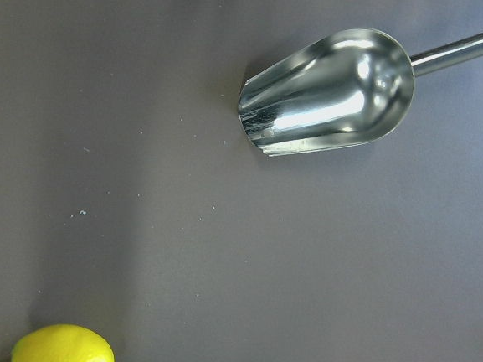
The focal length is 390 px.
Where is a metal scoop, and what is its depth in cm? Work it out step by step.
Location: (329, 93)
Opposite edges: (353, 30), (395, 125)
Apparent size = √((395 − 353)² + (125 − 30)²) = 104 px
True size ≈ 8.9 cm
Distance from the camera = focal length × true size / apparent size = 390 × 8.9 / 104 = 33.4 cm
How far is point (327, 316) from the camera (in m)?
0.388
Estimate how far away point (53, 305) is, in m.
0.360
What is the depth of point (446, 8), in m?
0.363
